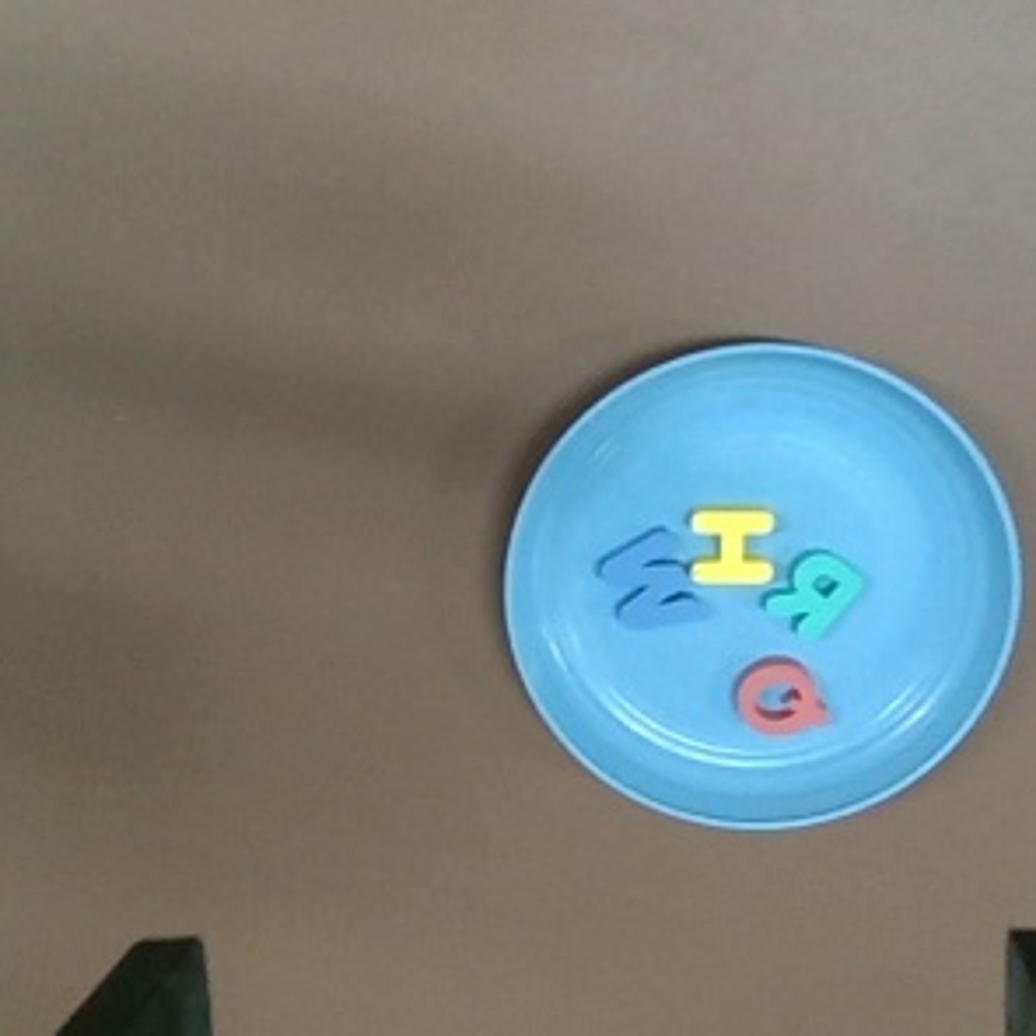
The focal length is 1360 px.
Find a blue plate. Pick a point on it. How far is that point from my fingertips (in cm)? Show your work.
Where the fingertips would meet: pixel (611, 950), depth ≈ 16.4 cm
Blue plate: pixel (757, 554), depth ≈ 53.0 cm
Forward = object depth − fingertip depth = 53.0 − 16.4 = 36.6 cm
Right of the fingertips ≈ 3.3 cm
Down from the fingertips ≈ -2.2 cm
Distance = √(forward² + right² + down²) = √(36.6² + 3.3² + (-2.2)²) = 36.8 cm
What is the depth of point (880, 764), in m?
0.544
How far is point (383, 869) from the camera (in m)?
0.573
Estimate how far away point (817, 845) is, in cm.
57.0
